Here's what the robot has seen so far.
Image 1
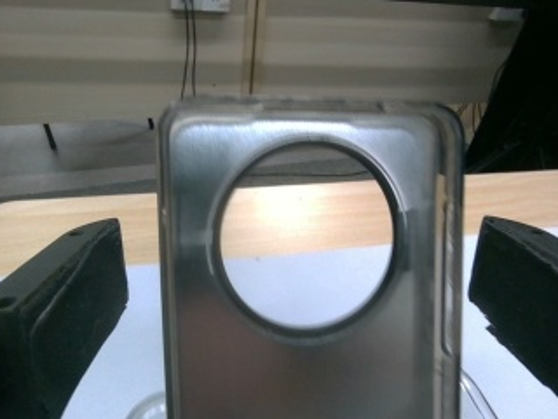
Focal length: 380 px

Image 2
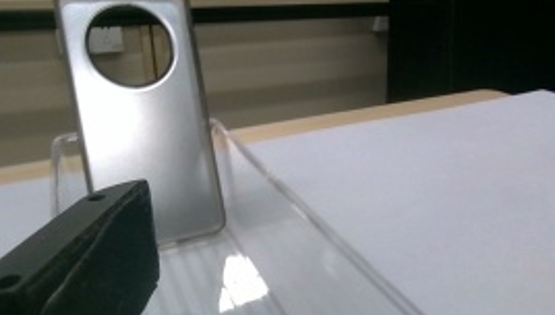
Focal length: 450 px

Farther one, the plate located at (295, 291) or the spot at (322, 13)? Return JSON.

{"answer": "spot at (322, 13)"}

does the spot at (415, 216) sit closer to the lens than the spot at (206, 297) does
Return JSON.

{"answer": false}

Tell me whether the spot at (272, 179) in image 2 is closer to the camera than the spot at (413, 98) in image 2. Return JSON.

{"answer": true}

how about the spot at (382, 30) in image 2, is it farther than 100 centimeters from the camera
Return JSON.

{"answer": true}

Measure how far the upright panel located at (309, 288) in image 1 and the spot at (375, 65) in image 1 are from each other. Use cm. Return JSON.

{"answer_cm": 139.8}

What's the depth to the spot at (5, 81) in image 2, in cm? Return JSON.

{"answer_cm": 131.1}

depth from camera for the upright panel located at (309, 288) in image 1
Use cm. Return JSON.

{"answer_cm": 22.9}

